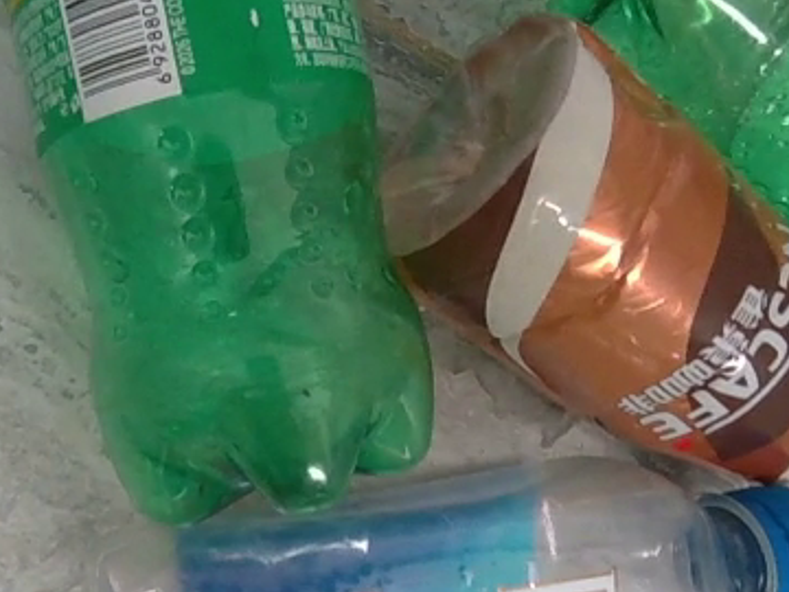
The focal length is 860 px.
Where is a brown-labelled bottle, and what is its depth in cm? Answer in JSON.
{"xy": [634, 281], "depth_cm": 15.2}
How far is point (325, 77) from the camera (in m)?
0.14
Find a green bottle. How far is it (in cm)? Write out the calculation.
Position in the image: (218, 215)
Edge pixels: (65, 217), (376, 153)
Span in the image = √((376 − 65)² + (217 − 153)²) = 318 px
Physical span ≈ 5.4 cm
Distance = focal length × physical span / span in the image = 860 × 5.4 / 318 = 14.6 cm
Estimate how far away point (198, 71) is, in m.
0.13
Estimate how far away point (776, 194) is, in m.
0.19
